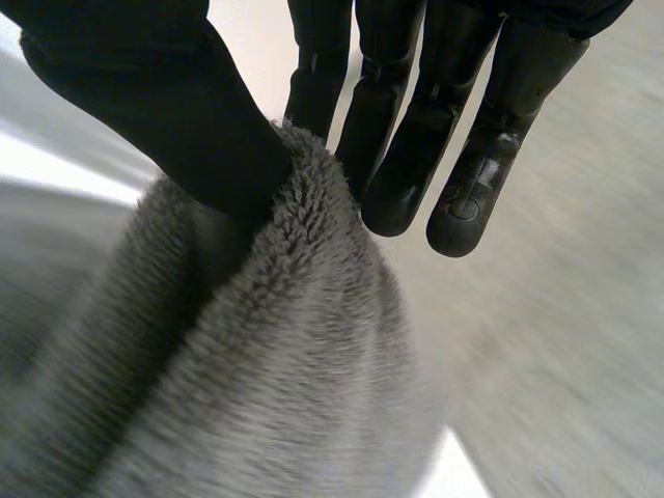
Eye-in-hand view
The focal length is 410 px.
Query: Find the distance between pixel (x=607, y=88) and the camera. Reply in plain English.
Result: 59.2 cm from the camera.
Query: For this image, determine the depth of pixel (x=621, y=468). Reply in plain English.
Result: Around 48.0 cm.
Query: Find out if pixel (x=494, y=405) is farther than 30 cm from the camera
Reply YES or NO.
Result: YES.
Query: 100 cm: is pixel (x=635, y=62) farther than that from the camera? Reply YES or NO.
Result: NO.
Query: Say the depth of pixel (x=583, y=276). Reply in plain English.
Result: It's roughly 54.9 cm from the lens.
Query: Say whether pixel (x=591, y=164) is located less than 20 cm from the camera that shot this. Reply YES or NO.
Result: NO.
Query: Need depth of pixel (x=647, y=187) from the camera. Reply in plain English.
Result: The depth is 53.7 cm.
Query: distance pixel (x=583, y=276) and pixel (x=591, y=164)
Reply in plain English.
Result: Estimated: 16.3 cm.
